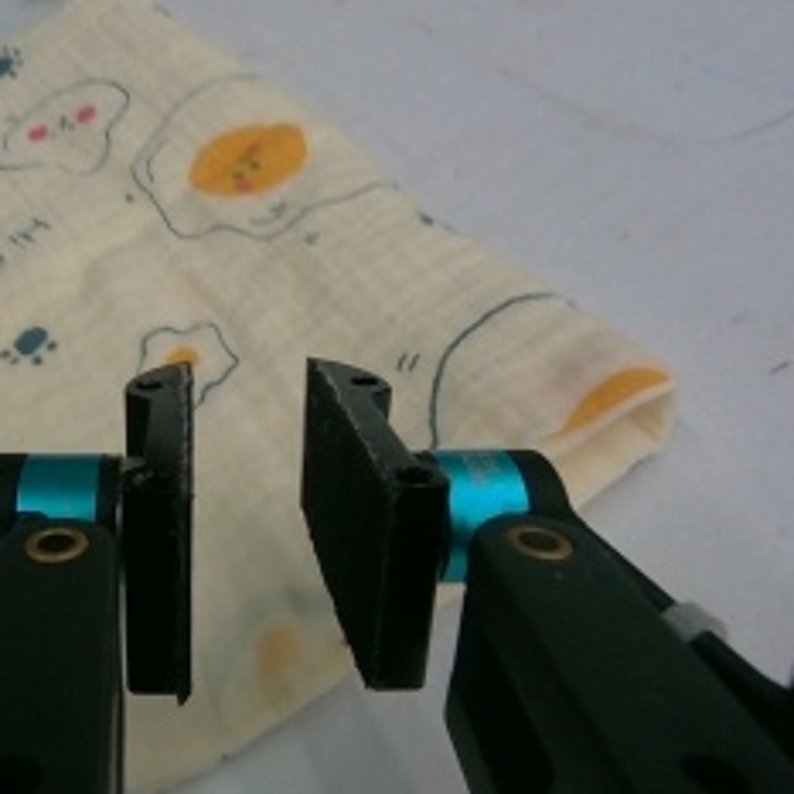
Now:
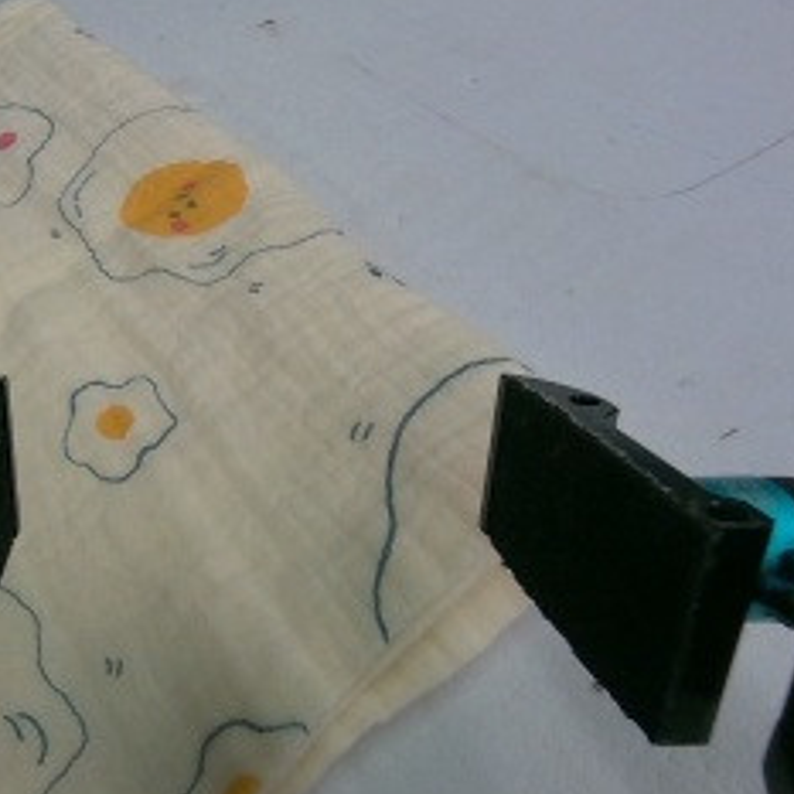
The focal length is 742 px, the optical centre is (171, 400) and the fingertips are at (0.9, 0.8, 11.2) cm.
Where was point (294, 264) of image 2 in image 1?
[348, 215]
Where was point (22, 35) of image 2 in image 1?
[104, 14]
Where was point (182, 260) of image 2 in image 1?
[244, 217]
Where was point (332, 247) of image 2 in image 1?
[385, 198]
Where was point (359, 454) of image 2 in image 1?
[405, 383]
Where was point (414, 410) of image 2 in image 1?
[457, 342]
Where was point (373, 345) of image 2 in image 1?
[421, 286]
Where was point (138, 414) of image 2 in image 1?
[202, 355]
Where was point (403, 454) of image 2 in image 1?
[447, 381]
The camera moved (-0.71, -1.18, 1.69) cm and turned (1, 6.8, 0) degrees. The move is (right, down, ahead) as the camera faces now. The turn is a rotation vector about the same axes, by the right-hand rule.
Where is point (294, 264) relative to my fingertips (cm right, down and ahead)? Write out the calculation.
Match in image 1: (348, 215)
Lens distortion: small
Corrected for the turn = (348, 215) rotated by (-1, -6.8, 0) degrees = (257, 232)
Shift in x = 257 − 294 = -37 px
Pixels from centre = 257 − 171 = 86 px
Depth = (focal length × move right − pixels from centre × move ahead) / shift = (742 × (-0.71) − 86 × 1.69) / (-37) = (-526.82 − 145.34) / (-37) = -672.16 / (-37) = 18.2 cm
Right of the camera = (x − centre x) × depth / focal length = (294 − 171) × 18.2 / 742 = 3.0 cm
Down from the camera = (y − centre y) × depth / focal length = (264 − 400) × 18.2 / 742 = -3.3 cm
From the fingertips = (right, down, depth) − fingertips = (3.0, -3.3, 18.2) − (0.9, 0.8, 11.2) = (2.1, -4.1, 7.0) cm
Between the fingers? no
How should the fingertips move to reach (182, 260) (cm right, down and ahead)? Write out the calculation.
Match in image 1: (244, 217)
Lens distortion: small
Corrected for the turn = (244, 217) rotated by (-1, -6.8, 0) degrees = (156, 231)
Shift in y = 231 − 260 = -29 px
Pixels from centre = 231 − 400 = -169 px
Depth = (focal length × move down − pixels from centre × move ahead) / shift = (742 × (-1.18) − (-169) × 1.69) / (-29) = (-875.56 − (-285.61)) / (-29) = -589.95 / (-29) = 20.3 cm
Right of the camera = (x − centre x) × depth / focal length = (182 − 171) × 20.3 / 742 = 0.3 cm
Down from the camera = (y − centre y) × depth / focal length = (260 − 400) × 20.3 / 742 = -3.8 cm
From the fingertips = (right, down, depth) − fingertips = (0.3, -3.8, 20.3) − (0.9, 0.8, 11.2) = (-0.6, -4.6, 9.1) cm
Between the fingers? no
